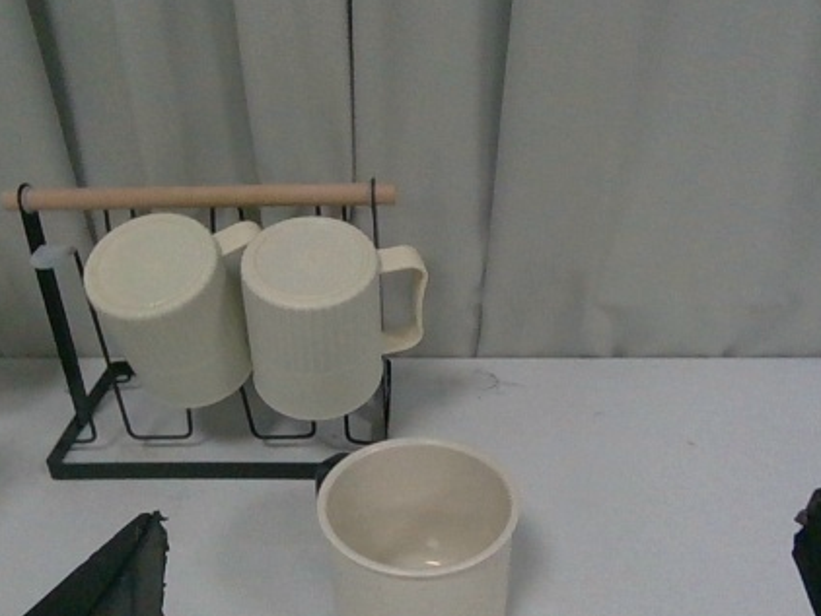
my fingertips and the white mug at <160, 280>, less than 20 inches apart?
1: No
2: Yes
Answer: 2: Yes
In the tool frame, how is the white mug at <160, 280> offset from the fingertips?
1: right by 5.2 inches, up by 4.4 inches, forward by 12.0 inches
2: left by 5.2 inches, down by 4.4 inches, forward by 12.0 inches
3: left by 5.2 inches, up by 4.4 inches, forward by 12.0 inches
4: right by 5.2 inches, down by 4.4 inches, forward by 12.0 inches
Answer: 2: left by 5.2 inches, down by 4.4 inches, forward by 12.0 inches
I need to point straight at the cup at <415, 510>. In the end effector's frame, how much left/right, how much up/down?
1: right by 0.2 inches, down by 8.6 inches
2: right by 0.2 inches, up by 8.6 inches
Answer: 1: right by 0.2 inches, down by 8.6 inches
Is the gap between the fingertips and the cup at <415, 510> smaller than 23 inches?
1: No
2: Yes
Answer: 2: Yes
